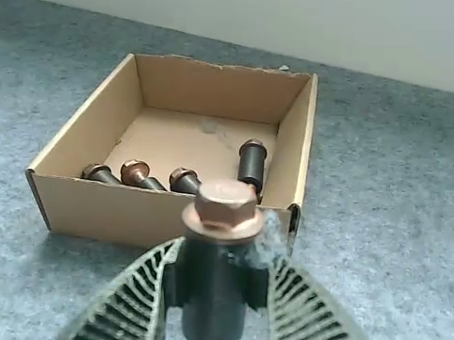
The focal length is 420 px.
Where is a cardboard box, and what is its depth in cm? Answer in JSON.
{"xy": [170, 112], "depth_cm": 36.9}
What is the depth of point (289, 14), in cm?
45.0
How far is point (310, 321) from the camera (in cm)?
9.1
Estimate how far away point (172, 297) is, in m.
0.110
